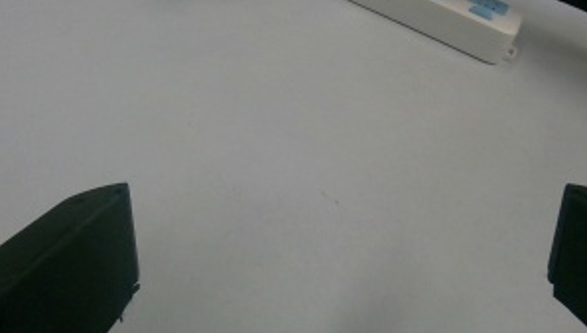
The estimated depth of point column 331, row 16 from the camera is 35 centimeters.
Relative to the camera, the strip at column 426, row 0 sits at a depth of 34 centimeters.
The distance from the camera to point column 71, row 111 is 21 centimeters.
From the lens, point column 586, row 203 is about 8 centimeters away.
